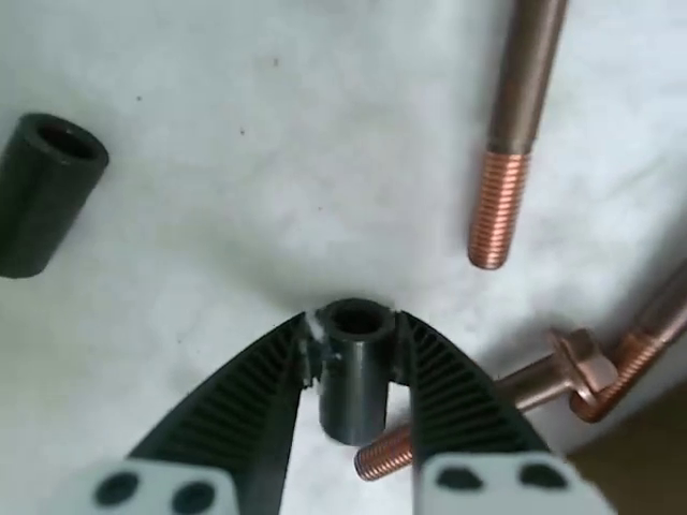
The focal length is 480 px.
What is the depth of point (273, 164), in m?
0.119
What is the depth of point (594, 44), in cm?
10.8
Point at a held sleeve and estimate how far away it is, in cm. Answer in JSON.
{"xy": [354, 392], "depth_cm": 12.3}
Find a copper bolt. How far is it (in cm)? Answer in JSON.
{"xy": [514, 141], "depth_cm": 10.8}
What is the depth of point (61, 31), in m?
0.104
